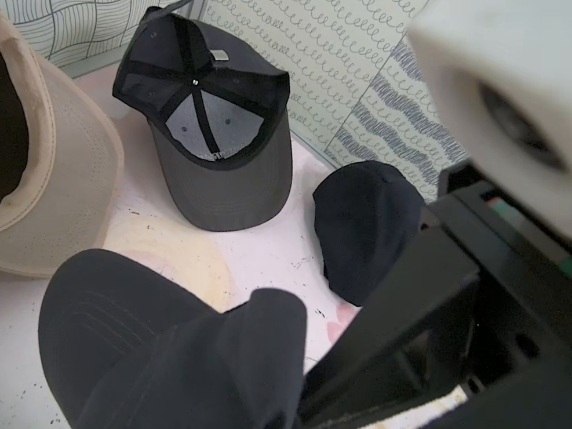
For this image, determine the depth of the point at x=286, y=328. Answer in centimetres.

9.7

Straight-line distance, the point at x=286, y=328 to the point at x=98, y=207? Answer in centimetres.

36.2

How far does the point at x=200, y=266 lie from the point of view of this shot? Answer in centimetres.

44.0

